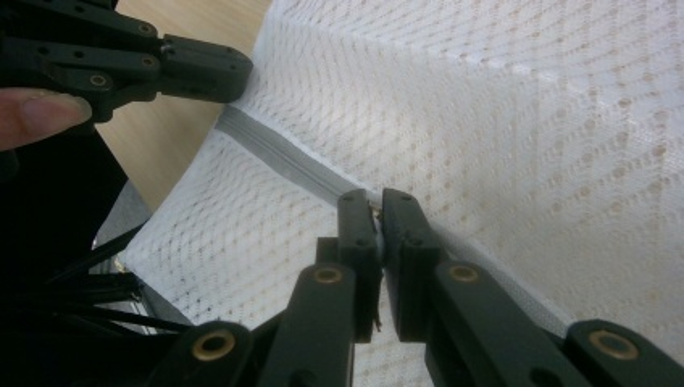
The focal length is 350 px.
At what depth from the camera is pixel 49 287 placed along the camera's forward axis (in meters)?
1.063

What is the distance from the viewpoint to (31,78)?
0.119 meters

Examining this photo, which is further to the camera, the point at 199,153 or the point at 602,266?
the point at 199,153

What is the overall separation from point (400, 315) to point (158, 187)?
7.70 inches

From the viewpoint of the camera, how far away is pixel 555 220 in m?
0.106

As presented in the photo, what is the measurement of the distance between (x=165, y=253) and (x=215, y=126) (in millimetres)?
70

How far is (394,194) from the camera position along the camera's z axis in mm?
98

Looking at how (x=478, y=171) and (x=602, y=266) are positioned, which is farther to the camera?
(x=478, y=171)

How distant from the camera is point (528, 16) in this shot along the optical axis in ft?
0.384

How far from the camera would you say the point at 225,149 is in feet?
0.592

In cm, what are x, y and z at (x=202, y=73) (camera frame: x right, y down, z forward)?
(-6.3, -5.5, 15.9)

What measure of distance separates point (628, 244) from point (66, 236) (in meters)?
1.358

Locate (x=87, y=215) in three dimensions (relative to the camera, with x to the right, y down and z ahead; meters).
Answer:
(-0.793, 0.069, 1.090)

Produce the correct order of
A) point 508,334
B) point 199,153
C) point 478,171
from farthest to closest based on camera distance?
point 199,153 > point 478,171 > point 508,334

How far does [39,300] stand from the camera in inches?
40.55

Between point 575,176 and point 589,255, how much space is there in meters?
0.023

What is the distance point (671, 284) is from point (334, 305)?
91 mm

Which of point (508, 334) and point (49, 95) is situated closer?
point (508, 334)

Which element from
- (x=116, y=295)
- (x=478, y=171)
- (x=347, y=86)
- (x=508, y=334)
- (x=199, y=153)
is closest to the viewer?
(x=508, y=334)

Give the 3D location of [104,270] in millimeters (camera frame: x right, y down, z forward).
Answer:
(-836, 271, 1228)

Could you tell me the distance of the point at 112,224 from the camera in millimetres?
1171

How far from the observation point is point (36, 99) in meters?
0.122

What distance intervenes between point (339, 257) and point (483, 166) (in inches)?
2.71
